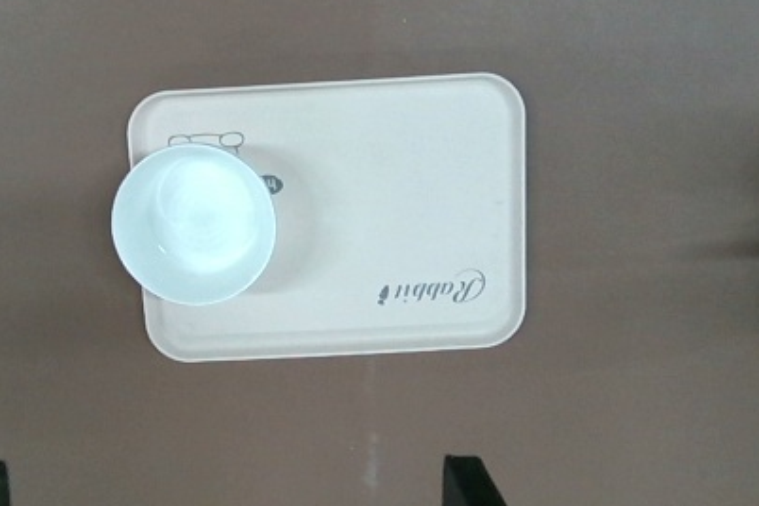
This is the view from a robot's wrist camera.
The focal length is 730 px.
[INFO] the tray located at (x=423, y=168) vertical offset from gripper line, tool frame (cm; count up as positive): +4.7
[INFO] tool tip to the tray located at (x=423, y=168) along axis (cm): 41.6
